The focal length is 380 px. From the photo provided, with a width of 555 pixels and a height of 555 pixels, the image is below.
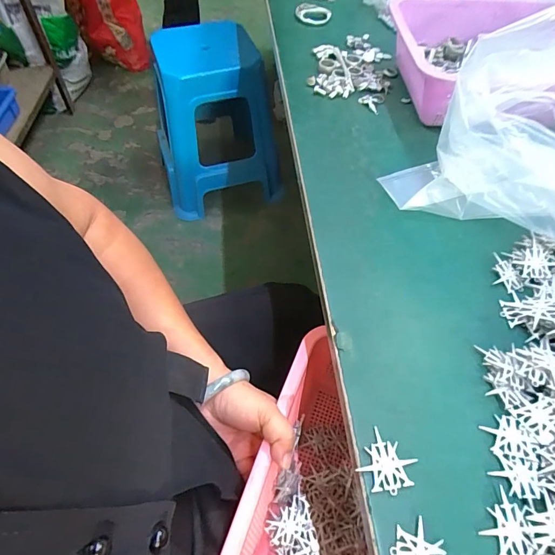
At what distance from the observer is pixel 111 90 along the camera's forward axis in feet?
5.797

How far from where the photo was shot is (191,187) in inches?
50.31

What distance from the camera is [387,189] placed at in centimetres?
40.7

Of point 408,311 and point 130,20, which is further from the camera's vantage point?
point 130,20

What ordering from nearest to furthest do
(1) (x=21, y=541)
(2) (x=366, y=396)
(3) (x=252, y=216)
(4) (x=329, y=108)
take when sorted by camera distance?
(1) (x=21, y=541)
(2) (x=366, y=396)
(4) (x=329, y=108)
(3) (x=252, y=216)

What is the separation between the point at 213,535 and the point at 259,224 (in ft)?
3.722

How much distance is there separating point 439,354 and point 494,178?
0.208 meters

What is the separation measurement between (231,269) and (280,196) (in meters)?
0.304

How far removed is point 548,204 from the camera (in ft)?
1.241

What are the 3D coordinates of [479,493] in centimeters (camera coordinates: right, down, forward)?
(13.6, 14.5, 25.7)

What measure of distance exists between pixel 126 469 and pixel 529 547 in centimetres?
24.7

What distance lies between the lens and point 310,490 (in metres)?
0.376

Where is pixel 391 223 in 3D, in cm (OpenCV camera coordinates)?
(11.8, -5.6, 39.6)

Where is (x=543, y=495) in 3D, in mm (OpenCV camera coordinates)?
(175, 144, 252)

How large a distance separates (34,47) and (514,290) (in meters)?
1.748

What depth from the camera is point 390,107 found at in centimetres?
52.2

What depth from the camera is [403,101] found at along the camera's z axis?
528 millimetres

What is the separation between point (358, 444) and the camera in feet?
0.900

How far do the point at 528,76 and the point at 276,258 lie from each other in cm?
95.2

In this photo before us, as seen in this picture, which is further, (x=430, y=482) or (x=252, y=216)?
(x=252, y=216)

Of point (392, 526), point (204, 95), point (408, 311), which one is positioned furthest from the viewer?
point (204, 95)

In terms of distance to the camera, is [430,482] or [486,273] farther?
[486,273]

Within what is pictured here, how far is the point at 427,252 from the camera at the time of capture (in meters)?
0.376
